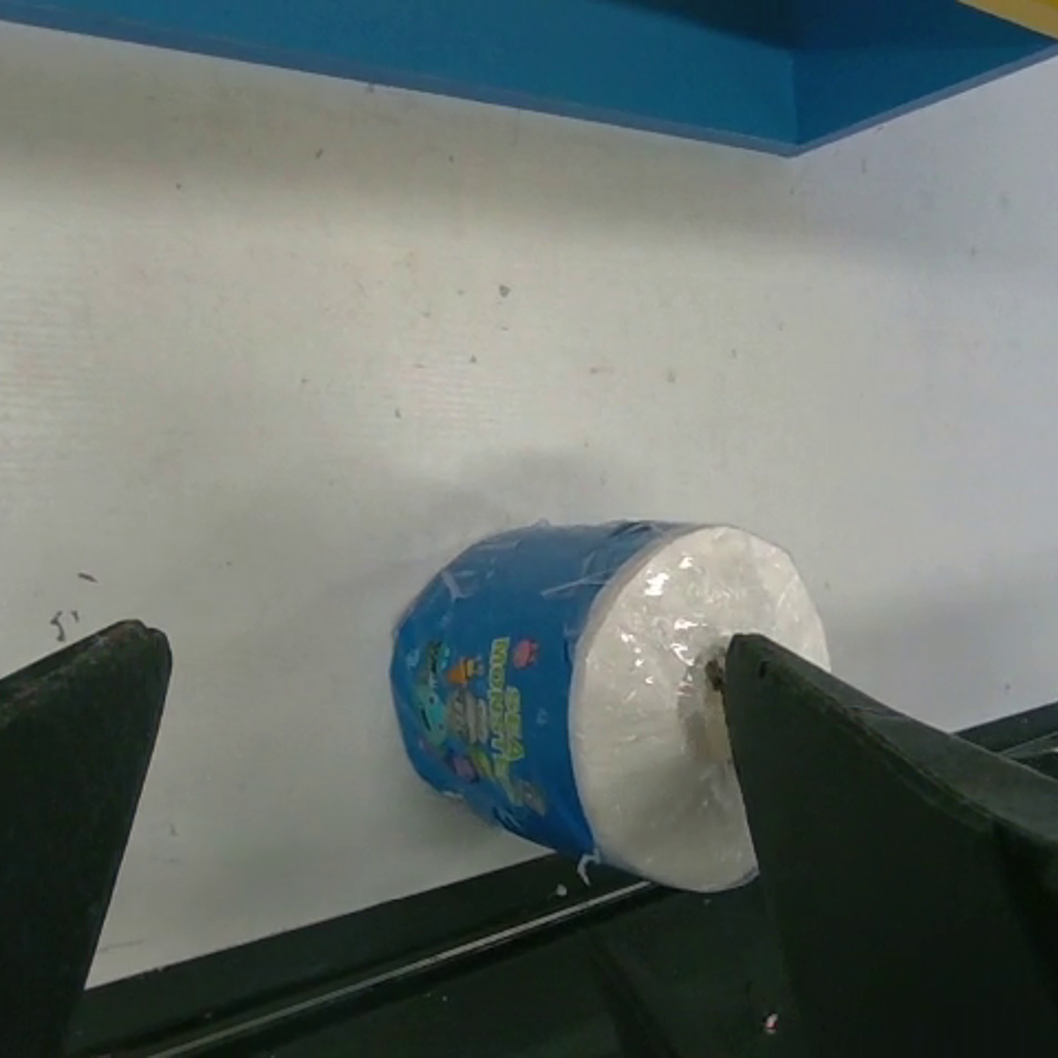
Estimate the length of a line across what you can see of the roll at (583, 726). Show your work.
Physical size ≈ 10.1 cm
Endpoints: (543, 843), (655, 523)
Size in pixels = √((655 − 543)² + (843 − 523)²) = 339 px
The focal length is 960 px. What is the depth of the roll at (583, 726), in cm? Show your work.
Distance from the camera = focal length × physical size / size in pixels = 960 × 10.1 / 339 = 28.6 cm
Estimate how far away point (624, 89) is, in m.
0.39
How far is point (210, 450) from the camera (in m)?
0.30
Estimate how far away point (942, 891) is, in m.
0.08
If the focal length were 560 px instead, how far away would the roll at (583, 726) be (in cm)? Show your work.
Distance from the camera = focal length × physical size / size in pixels = 560 × 10.1 / 339 = 16.7 cm
